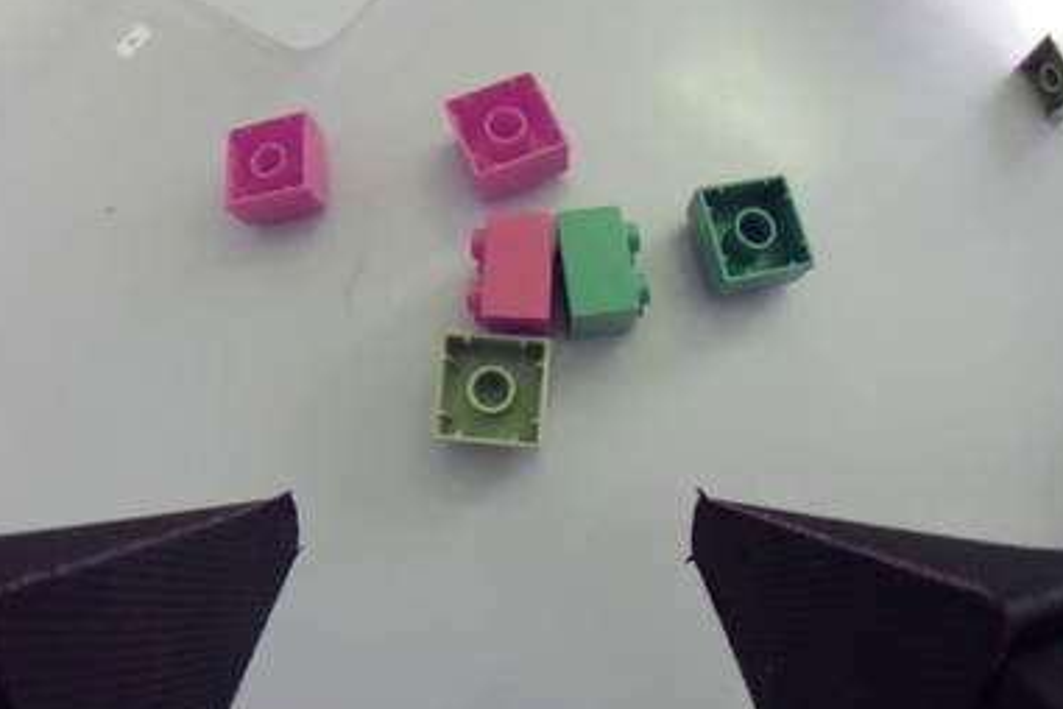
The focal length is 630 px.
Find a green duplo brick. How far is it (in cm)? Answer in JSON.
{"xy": [595, 238], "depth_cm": 17.4}
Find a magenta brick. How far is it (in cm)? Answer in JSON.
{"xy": [503, 121], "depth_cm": 19.8}
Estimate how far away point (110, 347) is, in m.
0.218
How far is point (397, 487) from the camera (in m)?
0.198
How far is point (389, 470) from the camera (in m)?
0.199
